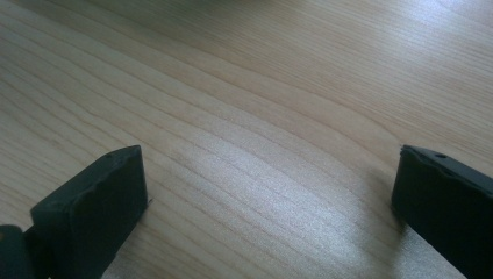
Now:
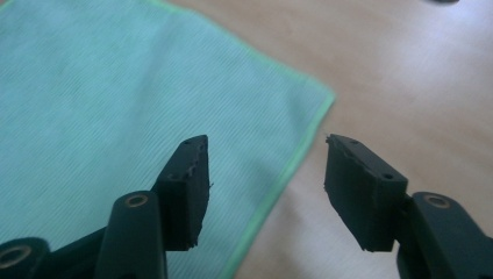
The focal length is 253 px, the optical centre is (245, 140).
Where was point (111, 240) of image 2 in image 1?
on the gripper
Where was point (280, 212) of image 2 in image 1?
[314, 39]
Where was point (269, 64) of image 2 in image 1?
out of view
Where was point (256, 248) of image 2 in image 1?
[295, 68]
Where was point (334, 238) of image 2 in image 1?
[374, 55]
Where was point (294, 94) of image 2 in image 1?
out of view
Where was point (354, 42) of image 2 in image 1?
out of view
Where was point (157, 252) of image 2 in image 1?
on the gripper
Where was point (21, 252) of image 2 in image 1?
on the gripper
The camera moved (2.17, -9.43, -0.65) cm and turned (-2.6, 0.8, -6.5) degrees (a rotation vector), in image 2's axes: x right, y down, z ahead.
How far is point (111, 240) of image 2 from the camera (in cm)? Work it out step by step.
Same point in image 1: it moves with the camera, so can't triangulate
Depth: about 5.4 cm
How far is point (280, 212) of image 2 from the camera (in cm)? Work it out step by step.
Same point in image 1: (314, 39)
Lens distortion: small
Corrected for the turn = (314, 39) rotated by (2.6, -0.8, 6.5) degrees = (323, 34)
Disparity in y = 34 - 212 = -178 px
Pixels from centre = 34 - 140 = -106 px
Depth = (focal length * move down - pixels from centre * move ahead) / disparity = (253 * (-9.43) - (-106) * (-0.65)) / (-178) = (-2385.79 - 68.9) / (-178) = -2454.69 / (-178) = 13.8 cm
